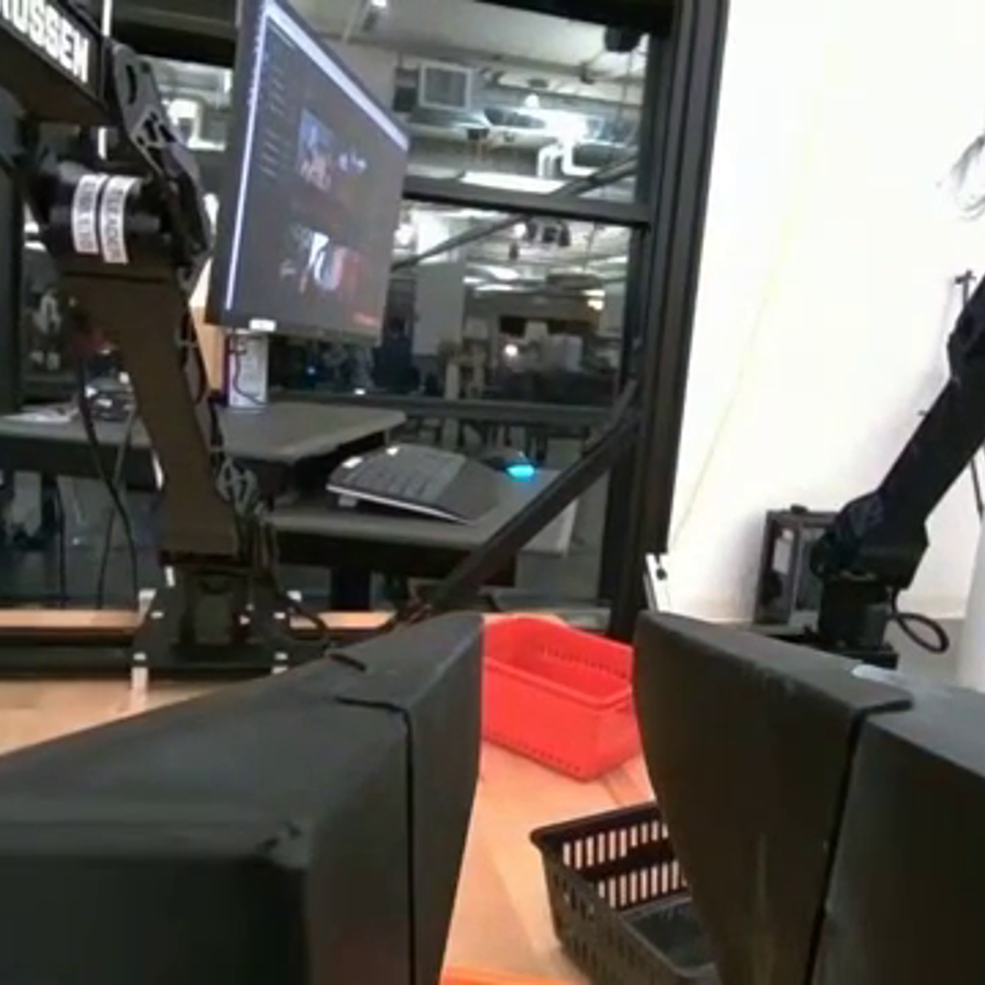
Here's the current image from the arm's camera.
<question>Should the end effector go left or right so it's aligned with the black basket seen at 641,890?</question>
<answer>Right, no doubt.</answer>
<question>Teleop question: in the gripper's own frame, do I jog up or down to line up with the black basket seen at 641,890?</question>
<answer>It's down in the gripper's frame.</answer>
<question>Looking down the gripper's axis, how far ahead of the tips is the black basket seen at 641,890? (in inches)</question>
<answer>The black basket seen at 641,890 is 10.1 inches ahead.</answer>
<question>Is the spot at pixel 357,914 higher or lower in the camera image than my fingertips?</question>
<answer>The spot at pixel 357,914 is lower in the camera image.</answer>
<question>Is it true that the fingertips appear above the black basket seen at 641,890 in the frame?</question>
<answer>Yes.</answer>
